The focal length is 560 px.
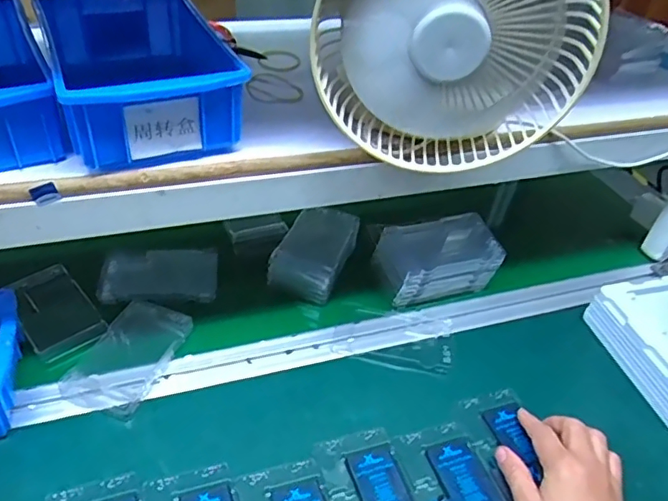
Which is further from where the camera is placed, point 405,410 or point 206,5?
point 206,5

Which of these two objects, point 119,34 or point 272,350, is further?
point 272,350

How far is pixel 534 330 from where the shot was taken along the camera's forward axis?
0.640 meters

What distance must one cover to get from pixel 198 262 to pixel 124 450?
23.1 cm

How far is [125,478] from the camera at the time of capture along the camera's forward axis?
459mm

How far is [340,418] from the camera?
1.749ft

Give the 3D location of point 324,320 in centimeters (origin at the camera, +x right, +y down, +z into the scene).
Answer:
(-1.2, 8.2, 64.8)

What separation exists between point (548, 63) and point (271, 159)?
0.734ft

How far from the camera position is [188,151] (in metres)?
0.429

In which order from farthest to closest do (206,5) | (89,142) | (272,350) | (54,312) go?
(206,5) → (54,312) → (272,350) → (89,142)

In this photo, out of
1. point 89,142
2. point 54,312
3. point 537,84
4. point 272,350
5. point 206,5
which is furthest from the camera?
point 206,5

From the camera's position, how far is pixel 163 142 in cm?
41.3

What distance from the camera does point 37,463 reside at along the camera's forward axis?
0.461 meters

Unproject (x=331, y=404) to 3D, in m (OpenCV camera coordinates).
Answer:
(-0.003, 0.151, 0.545)

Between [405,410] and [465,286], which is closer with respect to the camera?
[405,410]

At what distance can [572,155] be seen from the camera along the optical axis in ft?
1.809

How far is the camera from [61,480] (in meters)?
0.451

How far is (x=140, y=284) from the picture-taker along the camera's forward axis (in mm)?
623

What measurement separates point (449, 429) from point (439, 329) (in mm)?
124

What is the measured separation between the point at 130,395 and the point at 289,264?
0.713ft

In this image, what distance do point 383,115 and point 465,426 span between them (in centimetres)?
30.4

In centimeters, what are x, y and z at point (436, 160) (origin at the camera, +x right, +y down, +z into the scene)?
(8.6, -7.5, 47.0)

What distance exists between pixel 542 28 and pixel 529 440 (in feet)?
1.158
